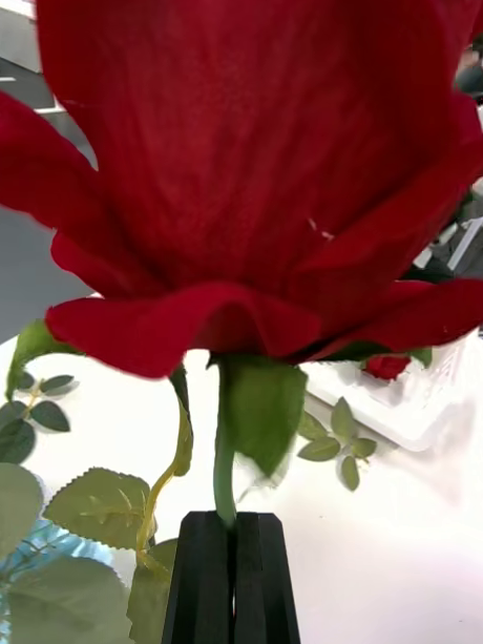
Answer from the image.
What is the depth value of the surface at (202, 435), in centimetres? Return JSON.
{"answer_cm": 55.6}
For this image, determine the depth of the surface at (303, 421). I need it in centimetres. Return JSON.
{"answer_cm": 61.1}
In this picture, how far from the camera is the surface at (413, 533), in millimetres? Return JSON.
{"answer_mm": 510}
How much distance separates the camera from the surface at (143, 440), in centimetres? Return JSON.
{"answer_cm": 53.2}
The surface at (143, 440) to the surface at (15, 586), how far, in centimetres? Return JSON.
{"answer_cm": 21.7}
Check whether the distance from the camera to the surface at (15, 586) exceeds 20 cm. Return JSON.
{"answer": true}
